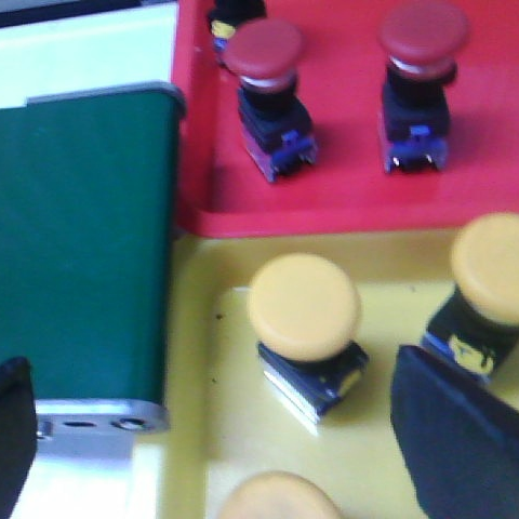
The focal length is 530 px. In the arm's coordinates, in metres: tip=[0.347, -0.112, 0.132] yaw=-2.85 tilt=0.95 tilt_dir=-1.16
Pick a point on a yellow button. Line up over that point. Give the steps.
Yellow button: at (304, 303)
Going straight down, the gripper lands at: (276, 489)
Error right in the picture ~ 0.021 m
Error up in the picture ~ 0.045 m
Picture right, in the arm's axes = (cos(yaw), sin(yaw)) = (cos(-2.85), sin(-2.85)) = (-0.958, -0.287)
Picture up, in the arm's axes = (-sin(yaw), cos(yaw)) = (0.287, -0.958)
Move = error right * picture right + error up * picture up = 0.021 * (-0.958, -0.287) + 0.045 * (0.287, -0.958) = (-0.007, -0.049) m
Goal = tip + move = (0.347, -0.112) + (-0.007, -0.049) = (0.340, -0.161) m
Length of the move = sqrt((-0.007)**2 + (-0.049)**2) = 0.049 m
Already lined up (within 0.02 m)? 0.049 >= 0.02, so no
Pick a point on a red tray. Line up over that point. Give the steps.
Red tray: at (504, 96)
Going straight down, the gripper lands at: (276, 489)
Error right in the picture ~ 0.146 m
Error up in the picture ~ 0.199 m
Picture right, in the arm's axes = (cos(yaw), sin(yaw)) = (cos(-2.85), sin(-2.85)) = (-0.958, -0.287)
Picture up, in the arm's axes = (-sin(yaw), cos(yaw)) = (0.287, -0.958)
Move = error right * picture right + error up * picture up = 0.146 * (-0.958, -0.287) + 0.199 * (0.287, -0.958) = (-0.083, -0.233) m
Goal = tip + move = (0.347, -0.112) + (-0.083, -0.233) = (0.264, -0.345) m
Length of the move = sqrt((-0.083)**2 + (-0.233)**2) = 0.247 m
Already lined up (within 0.02 m)? 0.247 >= 0.02, so no
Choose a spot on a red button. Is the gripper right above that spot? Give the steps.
Red button: at (266, 48)
Going straight down, the gripper lands at: (276, 489)
Error right in the picture ~ 0.018 m
Error up in the picture ~ 0.175 m
Picture right, in the arm's axes = (cos(yaw), sin(yaw)) = (cos(-2.85), sin(-2.85)) = (-0.958, -0.287)
Picture up, in the arm's axes = (-sin(yaw), cos(yaw)) = (0.287, -0.958)
Move = error right * picture right + error up * picture up = 0.018 * (-0.958, -0.287) + 0.175 * (0.287, -0.958) = (0.033, -0.173) m
Goal = tip + move = (0.347, -0.112) + (0.033, -0.173) = (0.380, -0.285) m
Length of the move = sqrt(0.033**2 + (-0.173)**2) = 0.176 m
Lined up (within 0.02 m)? 0.176 >= 0.02, so no
